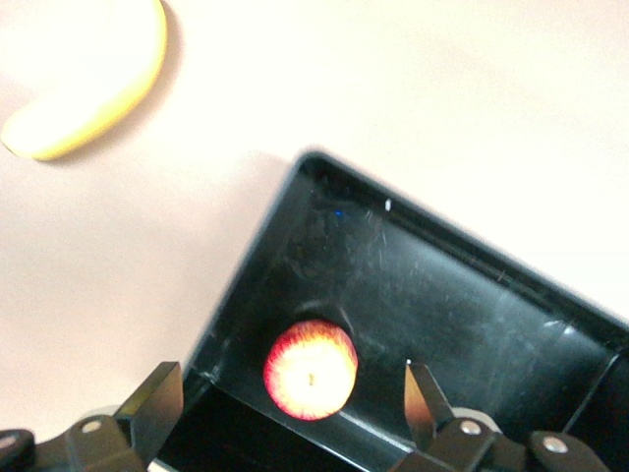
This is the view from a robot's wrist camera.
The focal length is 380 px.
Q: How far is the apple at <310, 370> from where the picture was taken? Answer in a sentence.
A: I'd estimate 0.277 meters.
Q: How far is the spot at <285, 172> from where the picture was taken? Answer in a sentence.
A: I'd estimate 0.333 meters.
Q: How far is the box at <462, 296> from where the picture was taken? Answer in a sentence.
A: I'd estimate 0.329 meters.
